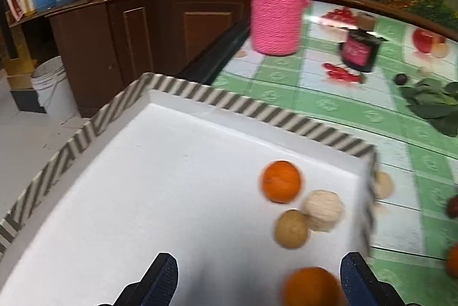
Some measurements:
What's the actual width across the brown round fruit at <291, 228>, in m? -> The brown round fruit at <291, 228>: about 0.024m.
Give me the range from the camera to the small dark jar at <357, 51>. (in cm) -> Around 35.8cm.
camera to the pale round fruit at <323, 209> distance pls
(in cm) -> I'd say 18.5cm.
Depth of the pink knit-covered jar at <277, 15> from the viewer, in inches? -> The depth is 12.9in.
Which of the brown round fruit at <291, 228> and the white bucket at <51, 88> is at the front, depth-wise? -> It's the brown round fruit.
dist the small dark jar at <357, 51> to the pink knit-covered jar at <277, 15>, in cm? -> Best guess: 13.3cm.
